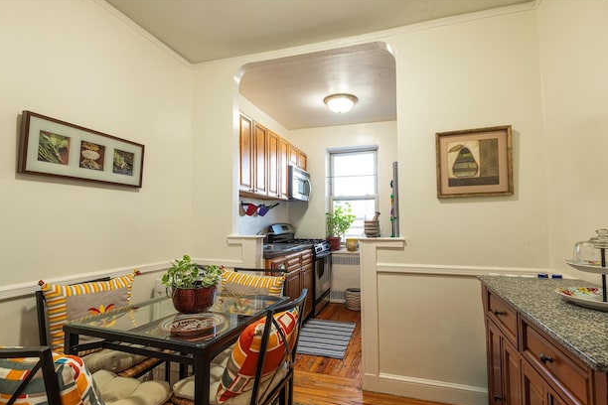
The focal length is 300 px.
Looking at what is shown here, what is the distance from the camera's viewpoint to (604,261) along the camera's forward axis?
107cm

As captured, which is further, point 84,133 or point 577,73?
point 84,133

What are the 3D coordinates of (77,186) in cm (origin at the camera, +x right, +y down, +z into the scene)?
(-135, -10, 183)

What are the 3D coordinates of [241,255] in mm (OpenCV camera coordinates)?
(-522, 451, 2549)

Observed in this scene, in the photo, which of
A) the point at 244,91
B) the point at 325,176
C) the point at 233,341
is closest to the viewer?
the point at 233,341

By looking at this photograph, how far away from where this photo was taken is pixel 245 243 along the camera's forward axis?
2.54 metres

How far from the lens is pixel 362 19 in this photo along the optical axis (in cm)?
215

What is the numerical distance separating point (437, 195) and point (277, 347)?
1477 millimetres

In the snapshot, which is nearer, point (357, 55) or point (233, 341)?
point (233, 341)

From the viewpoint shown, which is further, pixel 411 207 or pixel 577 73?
pixel 411 207

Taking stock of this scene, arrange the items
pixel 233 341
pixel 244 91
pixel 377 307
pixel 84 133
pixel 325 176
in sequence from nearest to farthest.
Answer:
pixel 233 341 → pixel 84 133 → pixel 377 307 → pixel 244 91 → pixel 325 176

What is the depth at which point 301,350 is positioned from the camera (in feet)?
9.39

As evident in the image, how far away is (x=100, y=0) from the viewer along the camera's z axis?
1.97 metres

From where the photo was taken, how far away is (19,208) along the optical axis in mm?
1548

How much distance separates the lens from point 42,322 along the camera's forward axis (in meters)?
1.49

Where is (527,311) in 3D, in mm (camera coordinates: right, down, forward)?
(801, 391, 1064)

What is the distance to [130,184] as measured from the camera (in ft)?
7.01

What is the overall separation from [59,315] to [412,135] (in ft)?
7.73

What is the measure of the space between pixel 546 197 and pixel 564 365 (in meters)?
1.38

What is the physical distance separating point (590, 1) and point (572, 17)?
16cm

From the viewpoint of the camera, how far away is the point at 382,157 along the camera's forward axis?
15.0 feet

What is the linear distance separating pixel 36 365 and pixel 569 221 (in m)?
2.33

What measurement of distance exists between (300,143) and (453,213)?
3.29 m
